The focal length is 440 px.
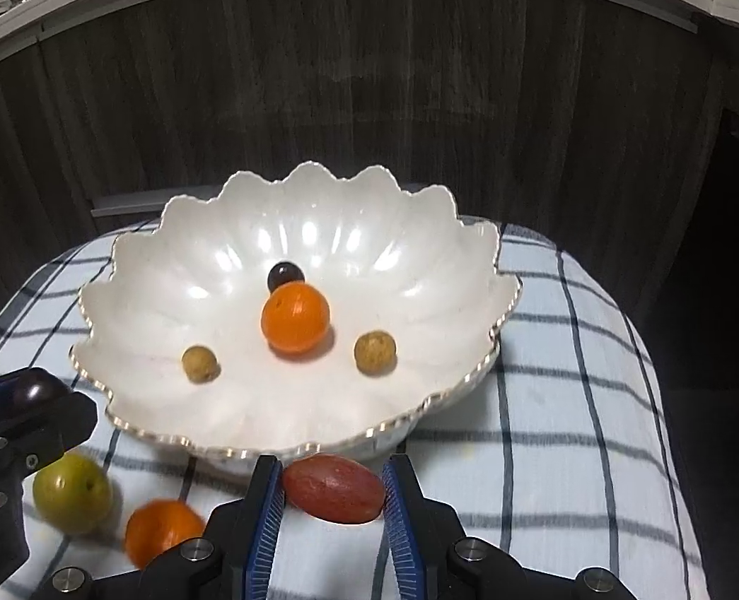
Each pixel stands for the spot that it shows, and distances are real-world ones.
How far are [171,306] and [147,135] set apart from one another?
0.405m

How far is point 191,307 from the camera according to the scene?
0.323 metres

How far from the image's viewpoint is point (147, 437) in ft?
0.568

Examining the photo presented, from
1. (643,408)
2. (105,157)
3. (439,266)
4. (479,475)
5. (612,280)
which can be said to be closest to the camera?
(479,475)

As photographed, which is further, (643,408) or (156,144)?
(156,144)

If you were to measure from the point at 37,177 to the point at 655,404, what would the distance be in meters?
0.927

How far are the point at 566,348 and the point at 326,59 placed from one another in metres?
0.442

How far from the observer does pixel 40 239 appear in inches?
27.41

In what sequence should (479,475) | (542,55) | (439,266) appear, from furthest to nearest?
(542,55)
(439,266)
(479,475)

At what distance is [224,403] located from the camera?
257mm

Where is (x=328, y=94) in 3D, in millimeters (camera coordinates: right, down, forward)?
(-49, -274, 531)

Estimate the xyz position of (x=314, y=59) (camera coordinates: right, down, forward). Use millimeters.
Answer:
(-63, -312, 498)

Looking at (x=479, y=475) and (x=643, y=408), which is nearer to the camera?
(x=479, y=475)

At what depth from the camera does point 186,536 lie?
0.166 meters

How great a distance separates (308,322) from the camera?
271mm

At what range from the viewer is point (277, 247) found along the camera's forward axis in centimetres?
37.0

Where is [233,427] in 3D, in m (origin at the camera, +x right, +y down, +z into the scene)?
(-0.080, 0.075, 0.241)

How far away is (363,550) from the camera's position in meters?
0.192

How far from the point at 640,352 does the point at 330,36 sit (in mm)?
485

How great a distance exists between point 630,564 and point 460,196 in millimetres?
529

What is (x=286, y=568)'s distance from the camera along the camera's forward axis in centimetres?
18.3

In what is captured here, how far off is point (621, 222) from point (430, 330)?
0.487m

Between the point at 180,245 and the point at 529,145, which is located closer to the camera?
the point at 180,245
